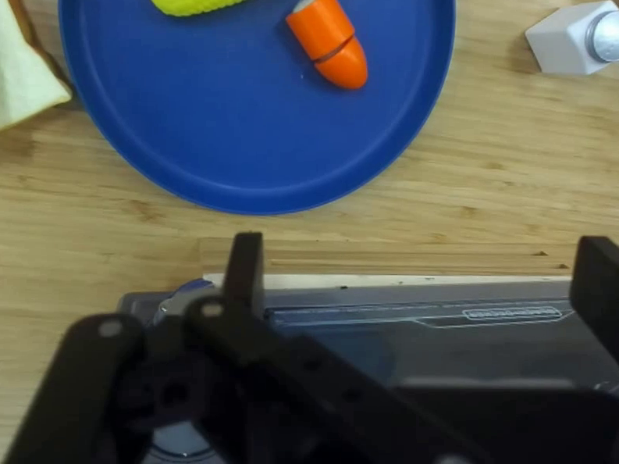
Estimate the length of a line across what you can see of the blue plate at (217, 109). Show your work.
Physical size: about 24.0 cm
Edges: (66, 57), (450, 57)
Apparent size = 450 - 66 = 384 px
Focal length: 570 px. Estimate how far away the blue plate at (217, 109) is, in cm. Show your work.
Depth = focal length * physical size / apparent size = 570 * 24.0 / 384 = 35.6 cm
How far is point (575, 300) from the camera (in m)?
0.161
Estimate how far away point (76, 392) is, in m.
0.091
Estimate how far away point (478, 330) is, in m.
0.320
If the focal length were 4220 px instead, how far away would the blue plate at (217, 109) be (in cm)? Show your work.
Depth = focal length * physical size / apparent size = 4220 * 24.0 / 384 = 263.8 cm
